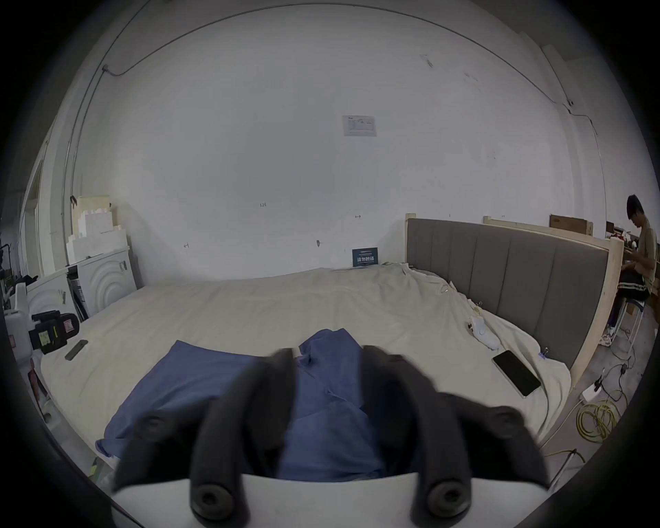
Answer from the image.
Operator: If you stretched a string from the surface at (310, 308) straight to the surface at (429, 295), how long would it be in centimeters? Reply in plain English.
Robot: Somewhere around 47.3 centimeters.
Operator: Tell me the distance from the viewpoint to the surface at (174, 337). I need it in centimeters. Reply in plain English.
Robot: Looks like 51.7 centimeters.
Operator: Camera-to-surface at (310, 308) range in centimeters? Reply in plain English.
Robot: 73.9 centimeters from the camera.
